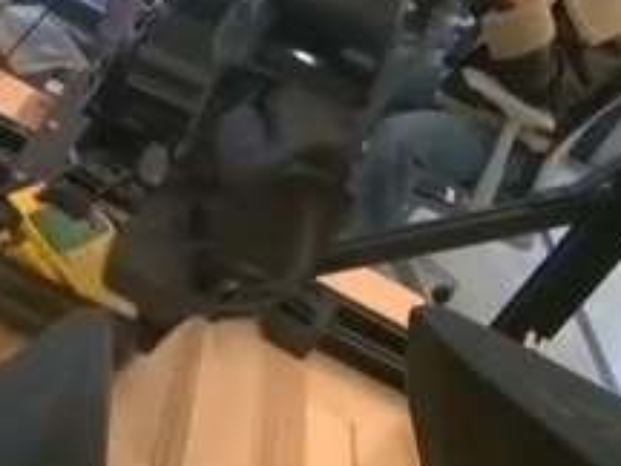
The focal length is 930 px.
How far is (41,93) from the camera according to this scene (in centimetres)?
85.2

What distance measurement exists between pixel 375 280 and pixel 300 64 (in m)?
0.504

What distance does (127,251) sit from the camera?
0.475 metres

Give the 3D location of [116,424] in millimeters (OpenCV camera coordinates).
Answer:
(-124, 121, 585)

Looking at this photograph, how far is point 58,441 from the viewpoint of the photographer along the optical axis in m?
0.076

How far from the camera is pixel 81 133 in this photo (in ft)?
2.379

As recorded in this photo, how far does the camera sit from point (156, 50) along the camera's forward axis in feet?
2.166

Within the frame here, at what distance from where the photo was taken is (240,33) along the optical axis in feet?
1.509

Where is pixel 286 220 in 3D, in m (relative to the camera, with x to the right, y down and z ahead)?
(-0.013, -0.006, 0.435)

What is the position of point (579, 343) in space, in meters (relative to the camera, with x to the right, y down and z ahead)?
(0.918, 0.380, 3.415)

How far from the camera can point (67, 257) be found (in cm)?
57.8

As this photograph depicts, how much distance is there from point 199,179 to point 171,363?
0.233 m

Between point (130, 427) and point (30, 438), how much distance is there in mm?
540

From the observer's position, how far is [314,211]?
0.435 m

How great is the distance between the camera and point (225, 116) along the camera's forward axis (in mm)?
463
